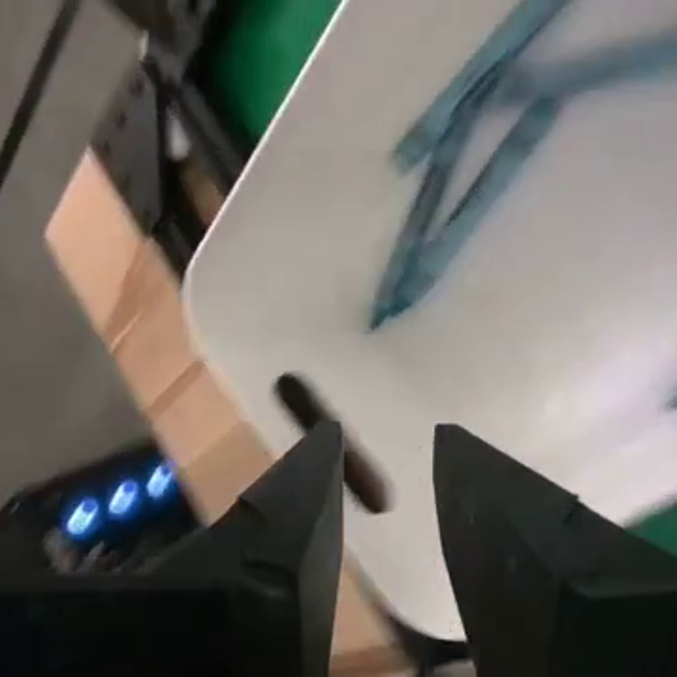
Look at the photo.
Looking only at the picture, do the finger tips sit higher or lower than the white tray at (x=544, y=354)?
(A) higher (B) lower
B
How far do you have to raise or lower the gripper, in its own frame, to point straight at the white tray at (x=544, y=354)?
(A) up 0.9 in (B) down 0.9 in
B
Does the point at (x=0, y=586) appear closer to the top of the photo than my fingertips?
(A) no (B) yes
A
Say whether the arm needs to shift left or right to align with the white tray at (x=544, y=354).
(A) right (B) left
A
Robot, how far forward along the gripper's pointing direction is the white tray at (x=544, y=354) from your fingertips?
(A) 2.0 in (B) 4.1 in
B
